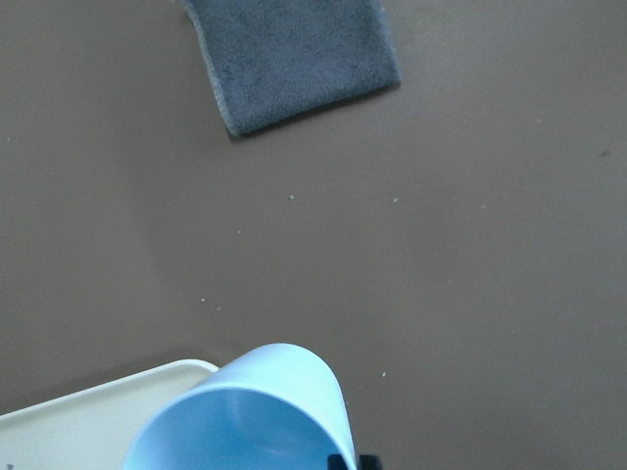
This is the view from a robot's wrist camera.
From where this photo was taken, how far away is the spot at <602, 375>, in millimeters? 271 millimeters
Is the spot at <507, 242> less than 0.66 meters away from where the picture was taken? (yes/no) yes
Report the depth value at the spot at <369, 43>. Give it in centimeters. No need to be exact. 29 centimeters
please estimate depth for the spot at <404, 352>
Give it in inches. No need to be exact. 11 inches
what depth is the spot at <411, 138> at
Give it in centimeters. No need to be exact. 30 centimeters
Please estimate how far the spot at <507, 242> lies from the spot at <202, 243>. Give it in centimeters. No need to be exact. 20 centimeters
